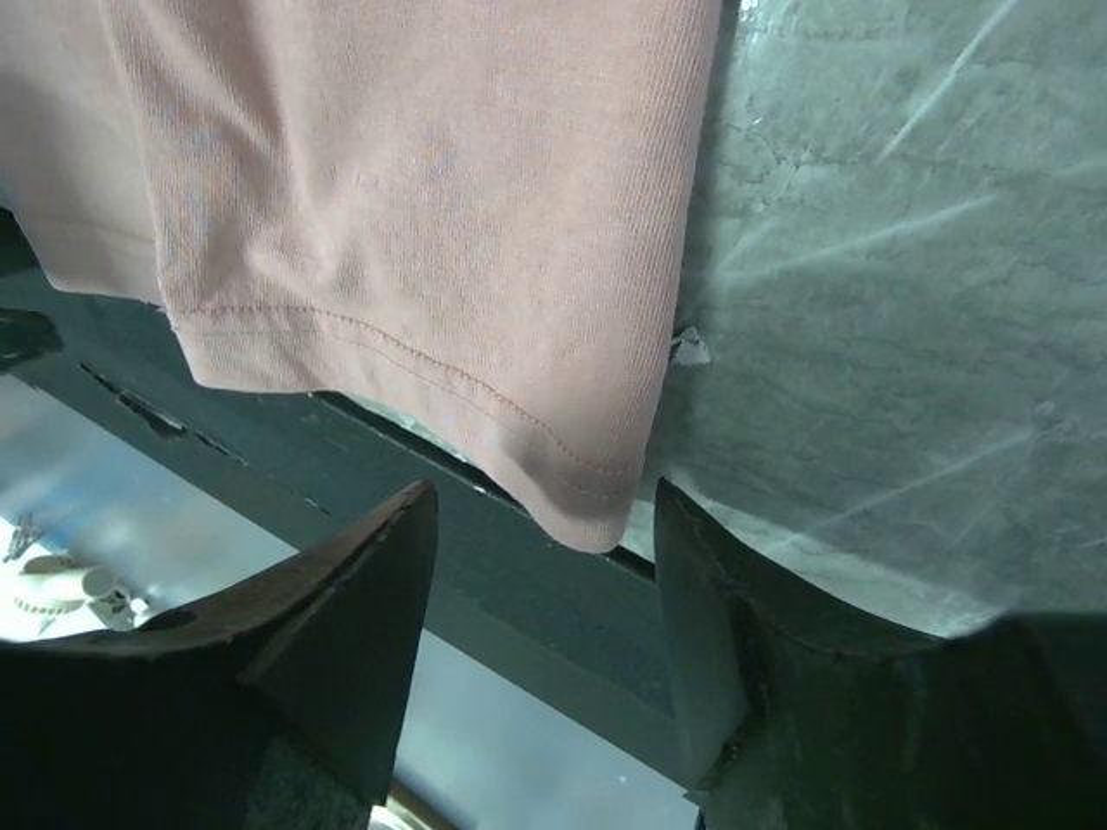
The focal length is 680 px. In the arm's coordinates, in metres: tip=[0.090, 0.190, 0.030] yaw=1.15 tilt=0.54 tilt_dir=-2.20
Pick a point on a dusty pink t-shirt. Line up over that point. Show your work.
Dusty pink t-shirt: at (409, 206)
Going straight down, the gripper lands at: (555, 479)
Gap right in the picture ~ -0.043 m
Gap up in the picture ~ 0.050 m
Picture right, in the arm's axes = (cos(yaw), sin(yaw)) = (cos(1.15), sin(1.15)) = (0.408, 0.913)
Picture up, in the arm's axes = (-sin(yaw), cos(yaw)) = (-0.913, 0.408)
Move = gap right * picture right + gap up * picture up = -0.043 * (0.408, 0.913) + 0.050 * (-0.913, 0.408) = (-0.063, -0.019) m
Goal = tip + move = (0.090, 0.190) + (-0.063, -0.019) = (0.027, 0.171) m
Length of the move = sqrt((-0.063)**2 + (-0.019)**2) = 0.066 m
Lined up already (within 0.02 m)? 0.066 >= 0.02, so no
